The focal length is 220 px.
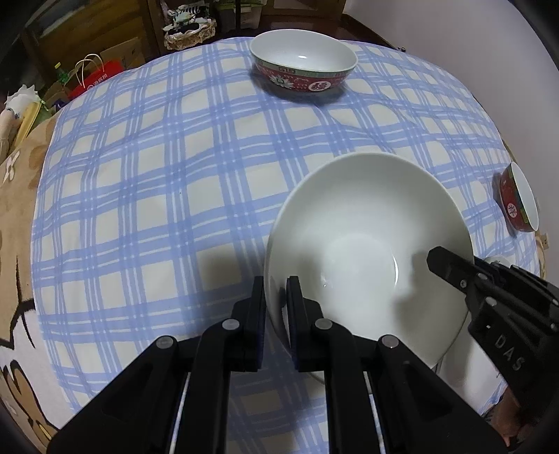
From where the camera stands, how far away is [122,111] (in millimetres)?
183

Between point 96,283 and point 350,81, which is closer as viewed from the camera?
point 96,283

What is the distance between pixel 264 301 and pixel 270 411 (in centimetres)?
10.9

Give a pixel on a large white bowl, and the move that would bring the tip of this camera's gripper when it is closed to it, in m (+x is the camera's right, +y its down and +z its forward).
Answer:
(367, 224), offset (0.067, -0.037, 0.019)

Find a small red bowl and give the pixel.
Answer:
(519, 199)

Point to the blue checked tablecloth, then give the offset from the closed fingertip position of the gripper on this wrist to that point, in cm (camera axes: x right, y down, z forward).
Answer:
(157,182), offset (-10.4, -7.4, 3.4)

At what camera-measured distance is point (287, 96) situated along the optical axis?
192 millimetres

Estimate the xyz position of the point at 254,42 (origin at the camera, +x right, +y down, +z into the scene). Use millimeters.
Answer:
(-24, -194, 163)

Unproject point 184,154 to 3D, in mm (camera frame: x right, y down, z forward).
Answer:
(-82, -66, 173)

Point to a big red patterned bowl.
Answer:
(303, 66)

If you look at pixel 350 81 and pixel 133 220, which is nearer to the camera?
pixel 133 220

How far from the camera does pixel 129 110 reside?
184mm

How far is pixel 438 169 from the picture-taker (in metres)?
0.183

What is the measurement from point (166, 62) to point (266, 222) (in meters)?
0.279

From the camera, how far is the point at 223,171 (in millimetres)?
167

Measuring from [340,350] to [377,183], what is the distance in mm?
110

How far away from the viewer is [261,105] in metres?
0.187

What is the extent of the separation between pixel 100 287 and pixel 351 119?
287mm

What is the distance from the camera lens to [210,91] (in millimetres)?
192

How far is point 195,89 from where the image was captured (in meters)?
0.193

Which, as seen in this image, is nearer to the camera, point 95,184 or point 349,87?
point 95,184
